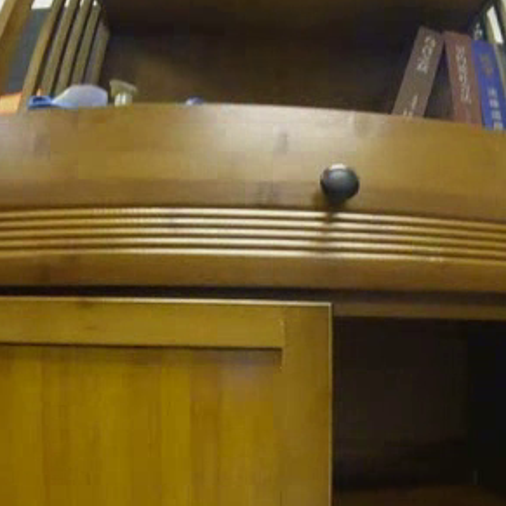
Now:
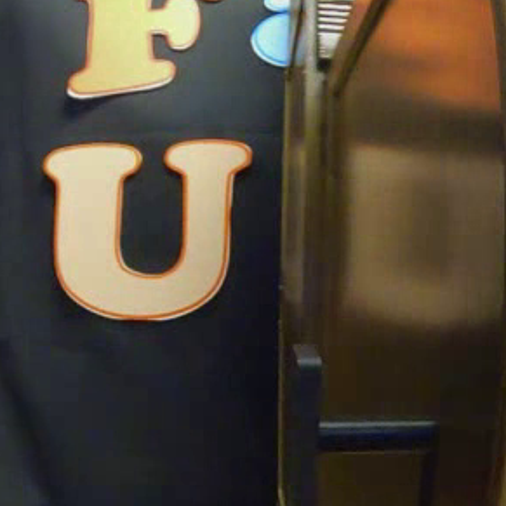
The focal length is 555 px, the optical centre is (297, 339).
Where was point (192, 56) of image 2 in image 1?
hidden
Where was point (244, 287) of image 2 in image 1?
hidden
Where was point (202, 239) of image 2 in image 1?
hidden
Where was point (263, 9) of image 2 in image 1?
hidden
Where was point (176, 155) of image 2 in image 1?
out of view
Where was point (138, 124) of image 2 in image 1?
out of view
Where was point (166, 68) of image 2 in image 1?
out of view
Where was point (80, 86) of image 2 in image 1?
out of view
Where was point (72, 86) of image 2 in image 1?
out of view
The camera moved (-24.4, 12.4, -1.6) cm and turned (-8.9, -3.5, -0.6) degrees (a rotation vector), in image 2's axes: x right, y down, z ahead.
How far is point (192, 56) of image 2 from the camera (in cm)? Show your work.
In image 1: hidden, so can't triangulate
Estimated depth: about 79.3 cm
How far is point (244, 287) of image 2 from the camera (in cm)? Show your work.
In image 1: hidden, so can't triangulate
Estimated depth: about 87.4 cm
